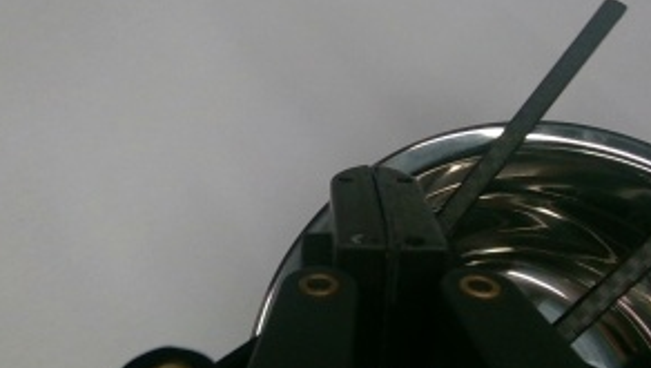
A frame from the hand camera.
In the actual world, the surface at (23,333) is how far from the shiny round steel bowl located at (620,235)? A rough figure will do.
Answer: 0.19 m
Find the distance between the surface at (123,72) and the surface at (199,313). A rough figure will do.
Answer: 0.11 m
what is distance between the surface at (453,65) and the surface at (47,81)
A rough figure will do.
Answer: 0.17 m
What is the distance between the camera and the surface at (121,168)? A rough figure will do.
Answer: 0.19 m
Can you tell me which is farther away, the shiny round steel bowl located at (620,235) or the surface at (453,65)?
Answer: the surface at (453,65)
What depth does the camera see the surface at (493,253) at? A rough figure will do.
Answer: 0.14 m
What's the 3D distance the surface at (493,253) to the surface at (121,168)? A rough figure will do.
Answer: 0.14 m
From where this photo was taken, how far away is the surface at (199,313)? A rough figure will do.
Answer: 0.16 m
